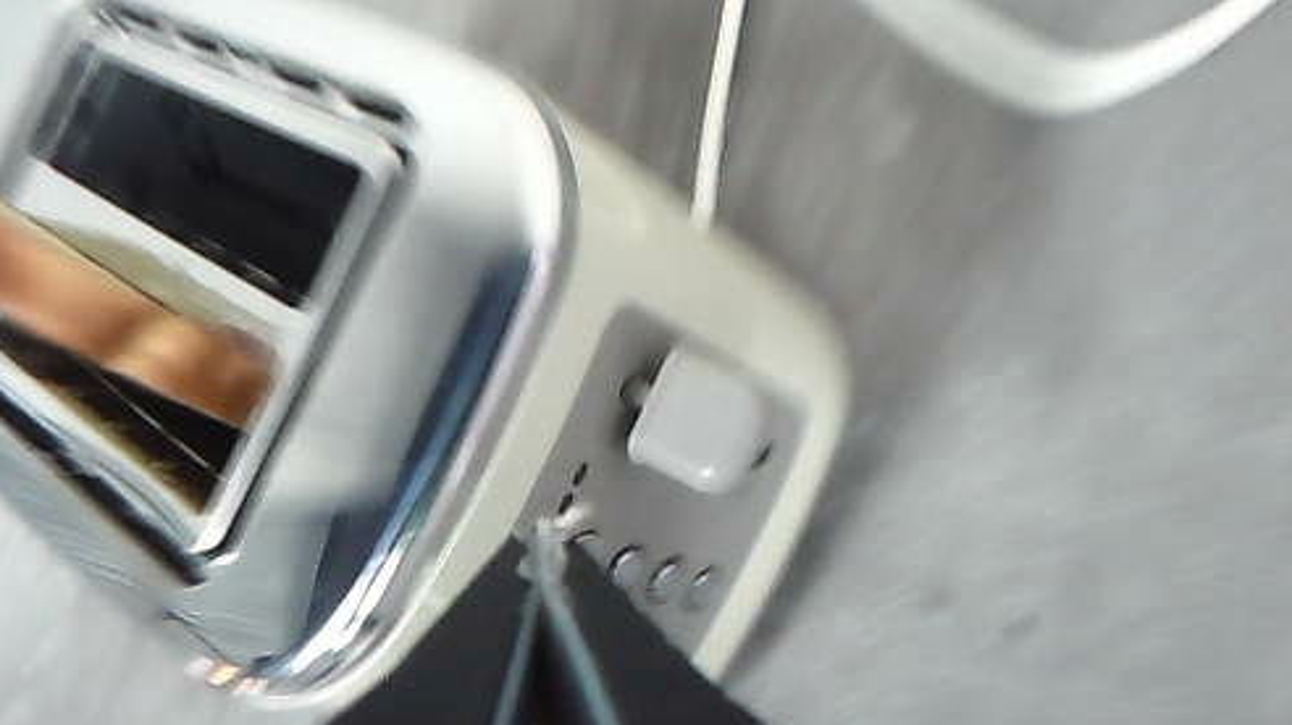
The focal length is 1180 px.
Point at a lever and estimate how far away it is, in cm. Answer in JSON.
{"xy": [702, 421], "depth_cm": 25.0}
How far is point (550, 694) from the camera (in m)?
0.11
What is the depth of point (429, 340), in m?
0.24
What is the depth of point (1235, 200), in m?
0.33
